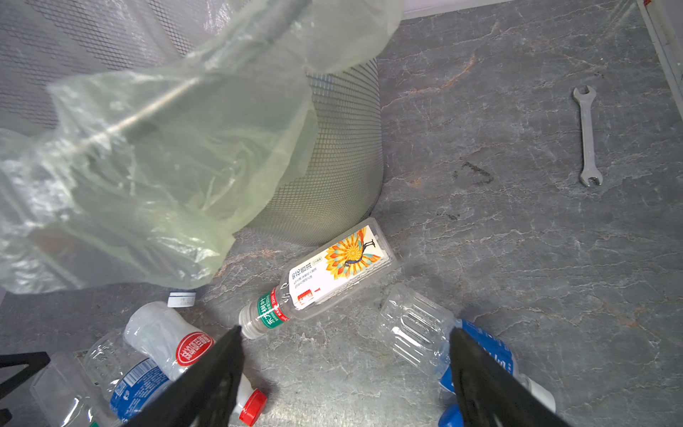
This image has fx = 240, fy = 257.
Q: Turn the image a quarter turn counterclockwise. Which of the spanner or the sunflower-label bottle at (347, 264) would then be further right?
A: the sunflower-label bottle
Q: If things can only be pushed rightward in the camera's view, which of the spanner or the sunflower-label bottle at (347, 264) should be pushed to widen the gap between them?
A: the spanner
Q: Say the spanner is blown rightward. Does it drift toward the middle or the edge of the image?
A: the edge
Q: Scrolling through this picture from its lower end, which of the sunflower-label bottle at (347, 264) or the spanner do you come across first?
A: the sunflower-label bottle
